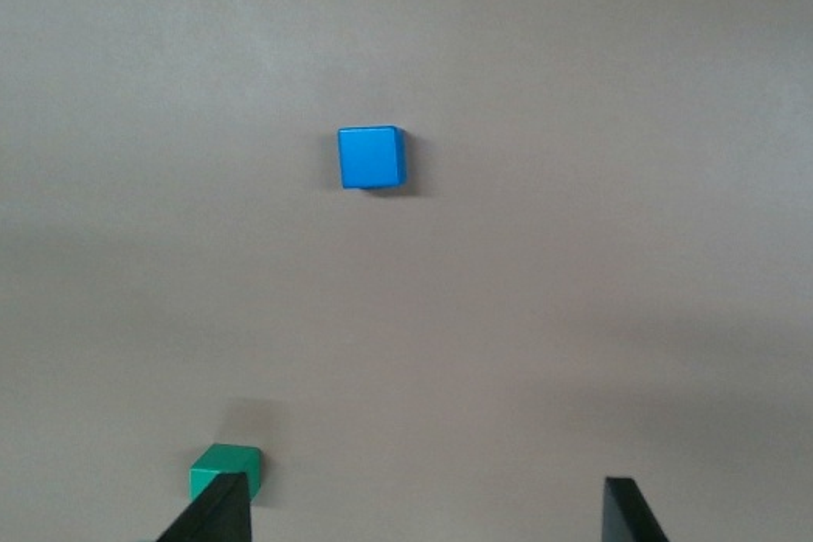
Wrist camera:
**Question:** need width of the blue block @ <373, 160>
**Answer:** I'd estimate 5.3 centimetres.

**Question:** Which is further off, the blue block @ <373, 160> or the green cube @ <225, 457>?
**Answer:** That's the green cube.

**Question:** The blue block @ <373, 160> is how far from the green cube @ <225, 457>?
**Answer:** Best guess: 32.6 centimetres.

